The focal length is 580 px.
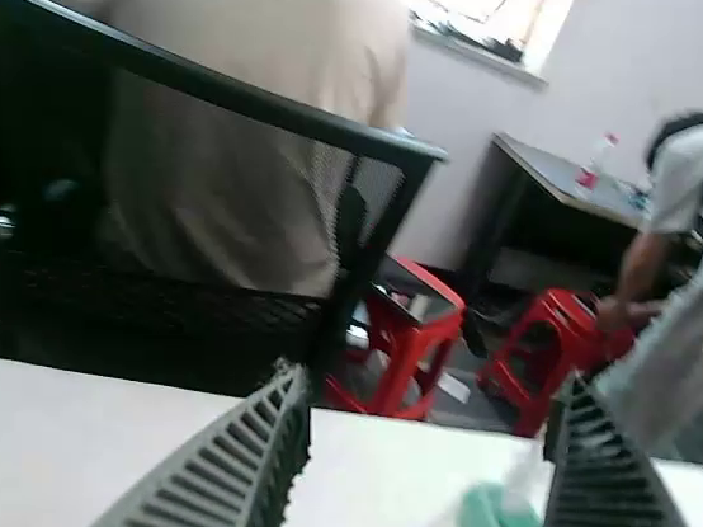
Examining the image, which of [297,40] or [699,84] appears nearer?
[297,40]

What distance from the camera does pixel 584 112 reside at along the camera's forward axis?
226.7 cm

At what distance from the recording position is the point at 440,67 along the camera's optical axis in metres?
2.105

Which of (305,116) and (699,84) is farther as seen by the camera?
(699,84)

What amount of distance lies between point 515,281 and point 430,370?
1089 mm

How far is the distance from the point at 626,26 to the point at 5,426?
2316mm

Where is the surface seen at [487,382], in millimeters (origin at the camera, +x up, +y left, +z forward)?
(-397, -453, 1934)

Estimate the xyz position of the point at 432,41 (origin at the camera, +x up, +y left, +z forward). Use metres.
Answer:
(0.786, -0.285, 2.054)

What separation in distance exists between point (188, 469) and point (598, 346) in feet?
5.686

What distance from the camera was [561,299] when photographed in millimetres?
1788

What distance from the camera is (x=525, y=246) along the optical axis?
92.65 inches

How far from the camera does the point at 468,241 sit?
2.496m

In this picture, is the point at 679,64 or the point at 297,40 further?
the point at 679,64

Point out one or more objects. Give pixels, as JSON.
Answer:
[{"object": "chair", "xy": [196, 156]}]

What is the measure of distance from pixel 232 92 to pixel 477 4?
1715 millimetres

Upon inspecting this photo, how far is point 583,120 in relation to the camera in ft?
7.488

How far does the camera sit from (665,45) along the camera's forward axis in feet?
7.101

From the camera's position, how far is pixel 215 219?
2.425ft
